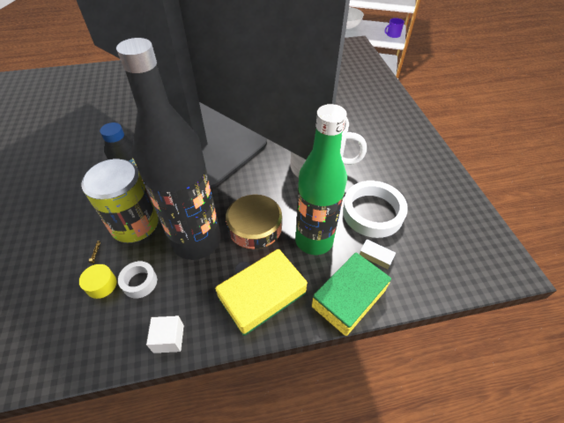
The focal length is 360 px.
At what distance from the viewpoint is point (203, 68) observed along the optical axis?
0.54m

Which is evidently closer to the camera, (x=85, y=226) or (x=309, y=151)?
(x=309, y=151)

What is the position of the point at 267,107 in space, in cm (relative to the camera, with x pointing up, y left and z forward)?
(14.4, 2.0, 50.0)

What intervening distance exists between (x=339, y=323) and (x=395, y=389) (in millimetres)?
871

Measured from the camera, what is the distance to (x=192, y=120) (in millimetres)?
609

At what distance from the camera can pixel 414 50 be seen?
8.177ft

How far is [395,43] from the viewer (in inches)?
83.51

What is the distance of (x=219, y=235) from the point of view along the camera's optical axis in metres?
0.54

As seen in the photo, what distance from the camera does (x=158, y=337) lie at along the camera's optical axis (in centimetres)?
42.4

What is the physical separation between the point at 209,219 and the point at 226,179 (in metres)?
0.16

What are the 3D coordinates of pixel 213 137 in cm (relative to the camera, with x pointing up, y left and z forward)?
(14.2, 13.0, 68.5)

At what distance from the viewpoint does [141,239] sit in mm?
543

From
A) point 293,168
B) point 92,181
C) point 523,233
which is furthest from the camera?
point 523,233

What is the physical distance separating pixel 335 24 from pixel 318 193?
0.18 m

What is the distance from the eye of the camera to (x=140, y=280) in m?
0.51

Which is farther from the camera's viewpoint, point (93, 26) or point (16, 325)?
point (93, 26)

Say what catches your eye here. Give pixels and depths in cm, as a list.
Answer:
- sponge [261, 291]: 46.2 cm
- monitor [235, 67]: 48.9 cm
- can [121, 200]: 47.2 cm

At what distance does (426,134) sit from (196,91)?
444mm
